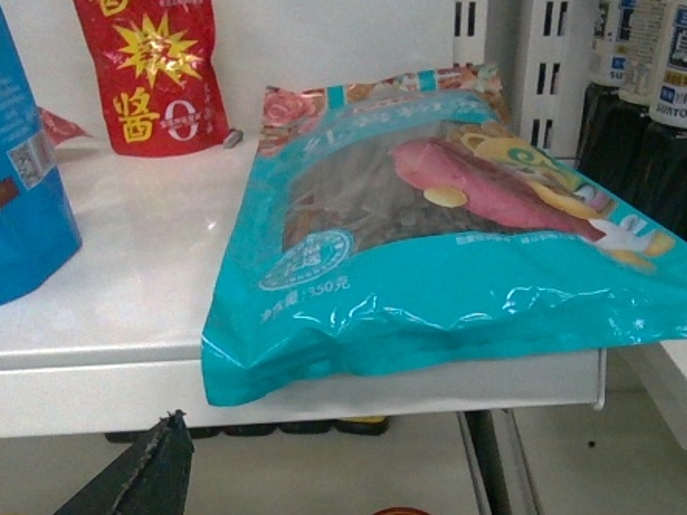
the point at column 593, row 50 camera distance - 0.537 meters
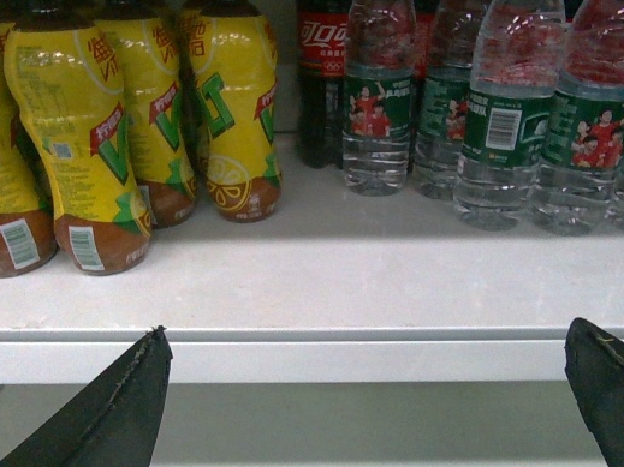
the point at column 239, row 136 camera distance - 0.383 meters
